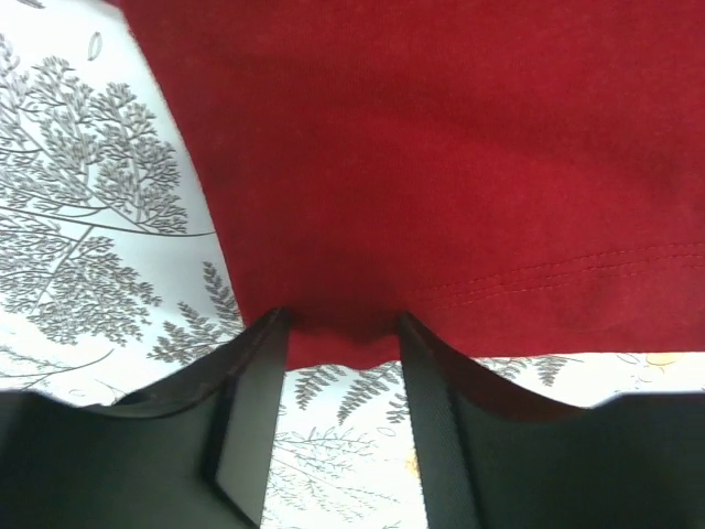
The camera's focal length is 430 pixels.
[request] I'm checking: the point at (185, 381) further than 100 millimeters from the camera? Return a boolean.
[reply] false
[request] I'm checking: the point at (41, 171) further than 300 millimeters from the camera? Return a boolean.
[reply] false
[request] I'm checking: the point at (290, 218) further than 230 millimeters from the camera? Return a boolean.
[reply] false
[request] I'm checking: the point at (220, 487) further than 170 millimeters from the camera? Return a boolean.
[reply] false
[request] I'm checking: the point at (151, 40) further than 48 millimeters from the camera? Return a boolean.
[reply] true
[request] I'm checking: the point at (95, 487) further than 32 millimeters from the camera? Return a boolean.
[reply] true
